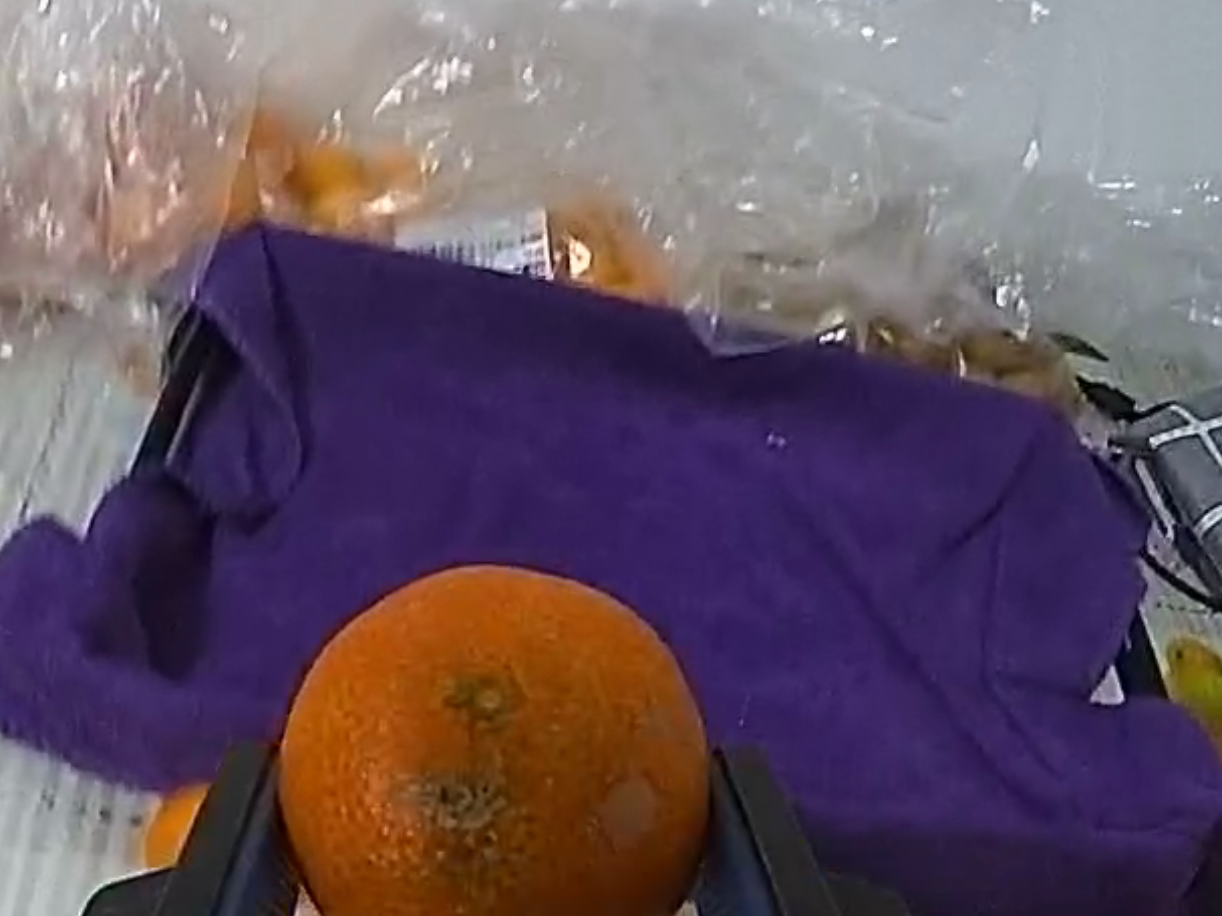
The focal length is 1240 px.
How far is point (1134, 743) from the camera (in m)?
0.351
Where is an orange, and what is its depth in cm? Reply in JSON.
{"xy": [494, 778], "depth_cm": 10.1}
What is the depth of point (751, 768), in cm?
11.2
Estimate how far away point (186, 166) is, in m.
0.420
